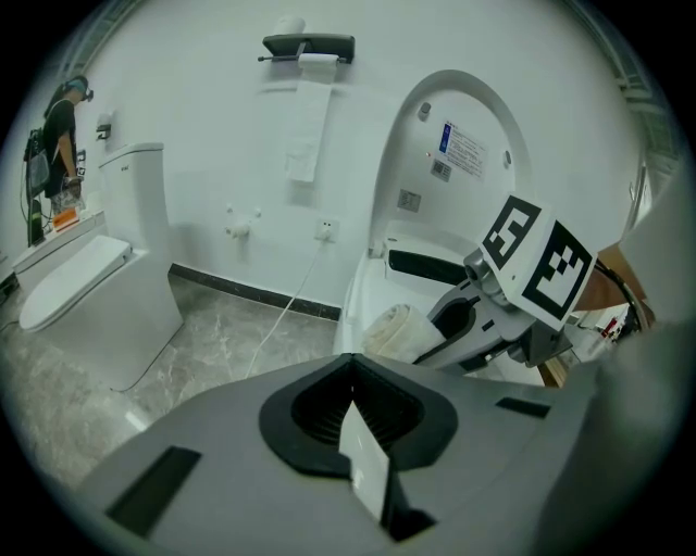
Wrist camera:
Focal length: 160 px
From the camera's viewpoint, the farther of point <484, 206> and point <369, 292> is point <484, 206>.
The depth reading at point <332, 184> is 50.3 cm.
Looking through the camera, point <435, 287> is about 29.3 cm away.
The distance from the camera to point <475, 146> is 27.6 cm.
